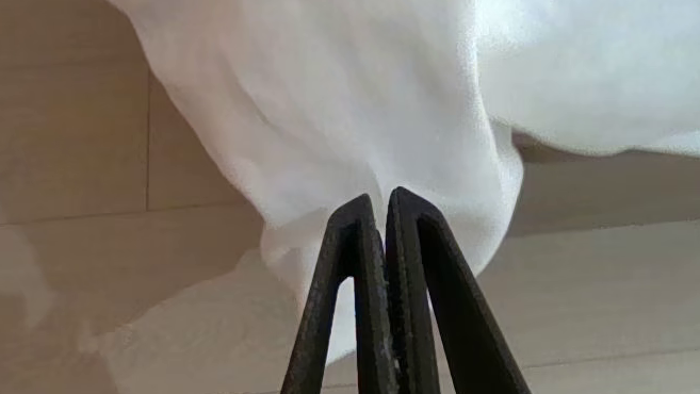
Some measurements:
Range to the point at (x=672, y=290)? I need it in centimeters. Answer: 69.6
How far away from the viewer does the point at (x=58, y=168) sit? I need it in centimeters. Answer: 72.3
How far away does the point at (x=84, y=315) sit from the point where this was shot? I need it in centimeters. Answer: 65.6
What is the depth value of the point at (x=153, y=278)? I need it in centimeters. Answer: 67.5
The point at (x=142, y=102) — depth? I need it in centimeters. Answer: 76.5
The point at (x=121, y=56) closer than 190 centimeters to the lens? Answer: Yes
